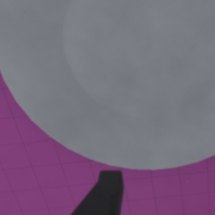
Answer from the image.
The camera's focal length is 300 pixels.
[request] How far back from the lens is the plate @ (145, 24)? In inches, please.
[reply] 9.3 in.
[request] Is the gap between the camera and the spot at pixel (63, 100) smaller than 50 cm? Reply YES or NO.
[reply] YES.
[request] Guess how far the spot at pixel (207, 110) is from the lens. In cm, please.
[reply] It's about 26.4 cm away.
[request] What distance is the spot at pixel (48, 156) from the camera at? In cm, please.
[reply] 32.5 cm, roughly.
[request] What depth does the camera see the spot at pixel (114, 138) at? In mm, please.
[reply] Roughly 289 mm.
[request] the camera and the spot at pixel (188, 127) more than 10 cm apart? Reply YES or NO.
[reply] YES.
